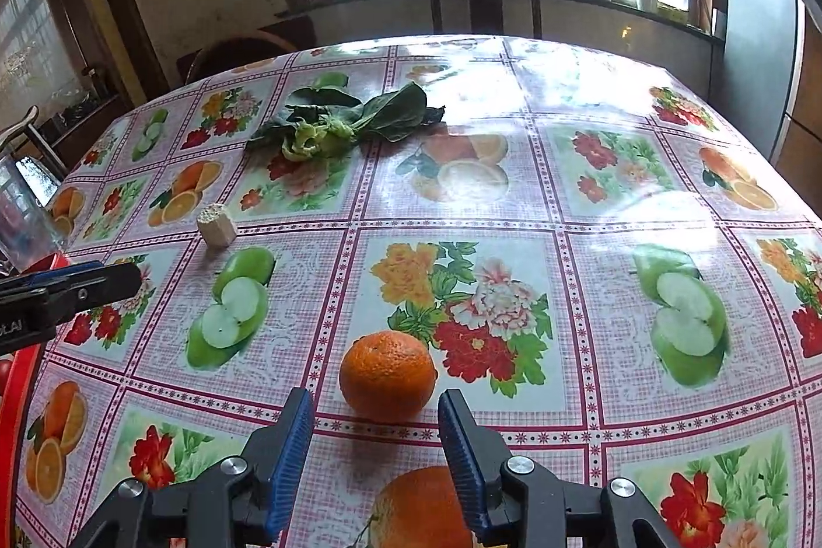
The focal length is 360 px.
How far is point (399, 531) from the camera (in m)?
0.11
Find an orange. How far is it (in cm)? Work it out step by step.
Position in the image: (387, 374)
Opposite edges: (341, 364), (434, 388)
Apparent size = √((434 − 341)² + (388 − 364)²) = 96 px
Actual size ≈ 3.6 cm
Depth = focal length × actual size ÷ apparent size = 360 × 3.6 ÷ 96 = 13.5 cm
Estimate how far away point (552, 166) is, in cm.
21.2
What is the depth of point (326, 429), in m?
0.14
